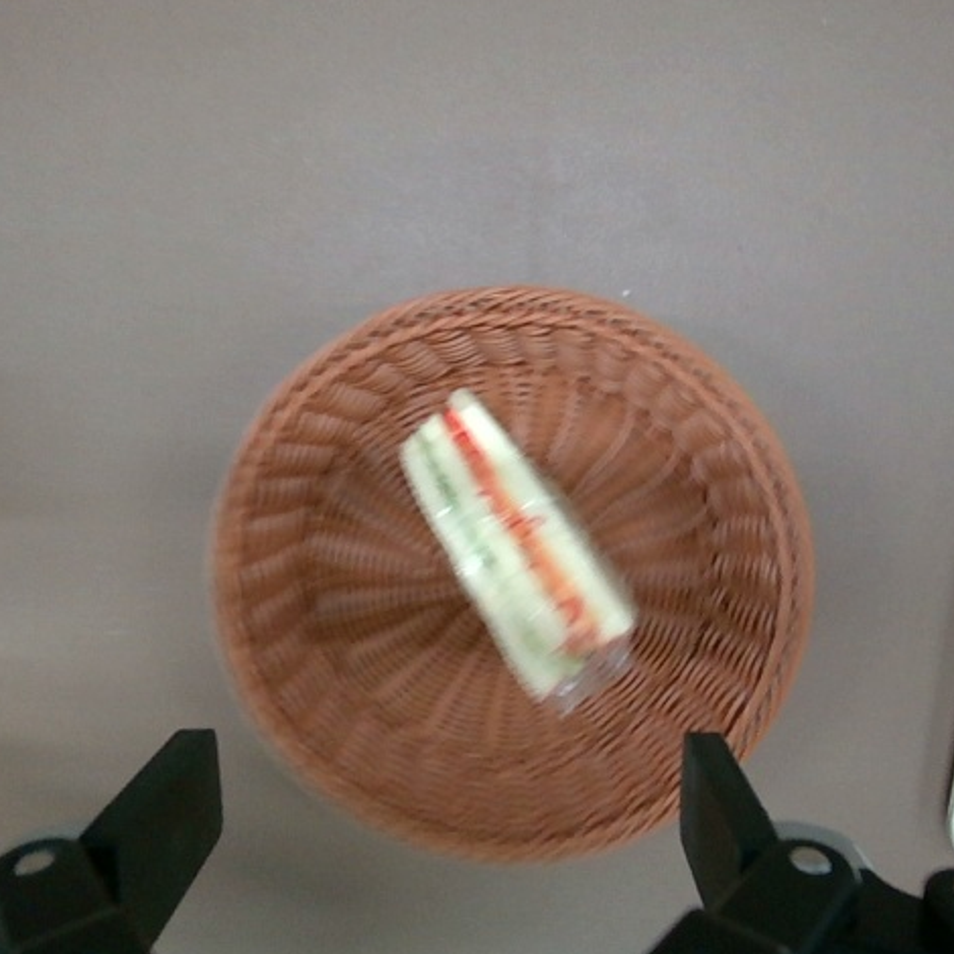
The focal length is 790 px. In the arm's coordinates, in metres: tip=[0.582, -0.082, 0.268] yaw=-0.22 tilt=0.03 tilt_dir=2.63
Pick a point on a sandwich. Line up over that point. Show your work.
Sandwich: pixel (512, 549)
Spot straight below the gripper: (497, 552)
Offset right in the picture ≈ 0.007 m
Offset up in the picture ≈ 0.002 m
Picture right, in the arm's axes = (cos(yaw), sin(yaw)) = (cos(-0.22), sin(-0.22)) = (0.976, -0.218)
Picture up, in the arm's axes = (-sin(yaw), cos(yaw)) = (0.218, 0.976)
Move = offset right × picture right + offset up × picture up = 0.007 × (0.976, -0.218) + 0.002 × (0.218, 0.976) = (0.007, 0.000) m
New position = tip + move = (0.582, -0.082) + (0.007, 0.000) = (0.589, -0.082) m
Length of the move = √(0.007² + 0.000²) = 0.007 m
Lined up already (within 0.02 m)? 0.007 < 0.02, so yes
